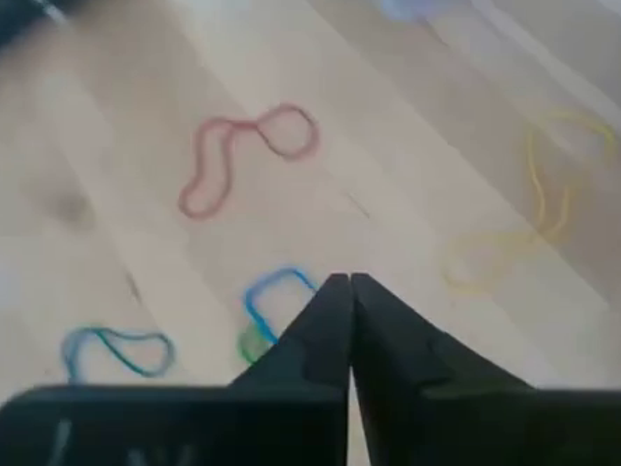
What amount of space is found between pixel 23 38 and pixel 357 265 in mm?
384

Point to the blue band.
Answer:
[273, 300]

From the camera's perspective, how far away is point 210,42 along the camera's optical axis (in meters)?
0.370

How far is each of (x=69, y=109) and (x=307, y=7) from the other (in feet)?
0.722

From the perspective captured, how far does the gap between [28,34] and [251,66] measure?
23.5cm

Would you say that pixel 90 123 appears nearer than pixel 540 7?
No

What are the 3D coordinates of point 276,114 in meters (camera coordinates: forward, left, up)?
(0.341, 0.026, 0.090)

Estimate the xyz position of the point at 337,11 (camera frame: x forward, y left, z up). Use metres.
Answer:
(0.351, -0.021, 0.172)

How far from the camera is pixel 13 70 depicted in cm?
40.9

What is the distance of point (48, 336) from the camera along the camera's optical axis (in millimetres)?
335

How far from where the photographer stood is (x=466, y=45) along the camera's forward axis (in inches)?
12.67

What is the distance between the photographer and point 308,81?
1.121 ft

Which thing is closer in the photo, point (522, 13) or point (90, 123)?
point (522, 13)

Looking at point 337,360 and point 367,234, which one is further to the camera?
point 367,234

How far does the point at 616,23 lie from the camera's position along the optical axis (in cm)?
30.3

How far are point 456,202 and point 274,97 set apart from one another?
15.5 cm

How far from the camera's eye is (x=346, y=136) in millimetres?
325

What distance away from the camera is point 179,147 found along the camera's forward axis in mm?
351
